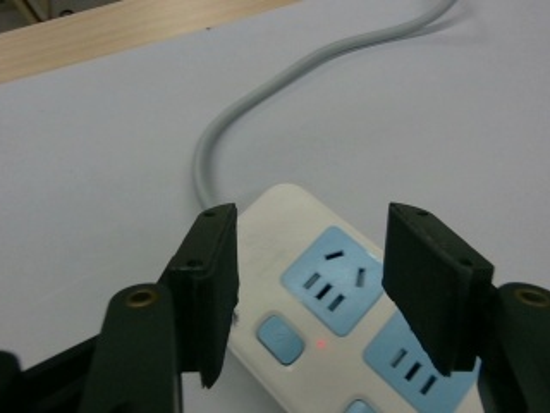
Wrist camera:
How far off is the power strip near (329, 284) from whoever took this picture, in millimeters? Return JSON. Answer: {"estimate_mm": 149}
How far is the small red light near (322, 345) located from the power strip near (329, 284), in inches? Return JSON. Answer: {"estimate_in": 0.9}
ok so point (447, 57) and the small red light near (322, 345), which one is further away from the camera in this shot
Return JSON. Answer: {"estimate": "point (447, 57)"}
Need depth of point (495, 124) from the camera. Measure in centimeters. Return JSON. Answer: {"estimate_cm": 21.6}
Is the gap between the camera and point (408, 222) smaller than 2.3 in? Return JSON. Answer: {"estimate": false}
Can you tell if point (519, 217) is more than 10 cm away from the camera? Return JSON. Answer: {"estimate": true}
